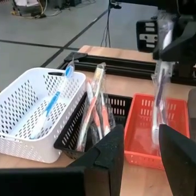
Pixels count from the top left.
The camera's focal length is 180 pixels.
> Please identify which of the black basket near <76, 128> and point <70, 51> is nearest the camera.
The black basket near <76, 128>.
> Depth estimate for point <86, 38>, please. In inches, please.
Roughly 117.7 in.
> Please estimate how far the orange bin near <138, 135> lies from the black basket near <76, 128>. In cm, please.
Roughly 12.9 cm.
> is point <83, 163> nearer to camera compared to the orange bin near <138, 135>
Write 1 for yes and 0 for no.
1
